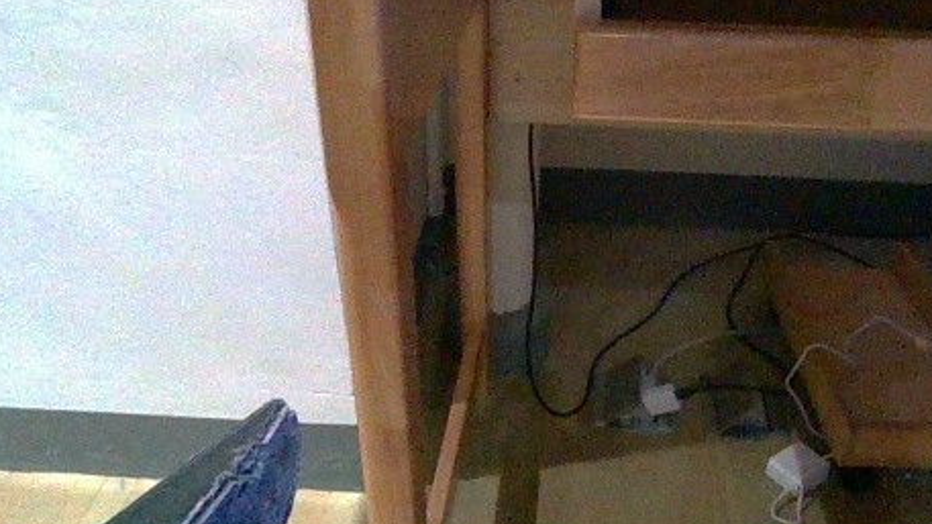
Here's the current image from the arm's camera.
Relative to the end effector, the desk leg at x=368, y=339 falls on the left.
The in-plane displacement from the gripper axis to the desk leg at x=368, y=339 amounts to 12.4 cm left and 23.3 cm down.
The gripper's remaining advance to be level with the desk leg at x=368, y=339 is 35.3 cm.
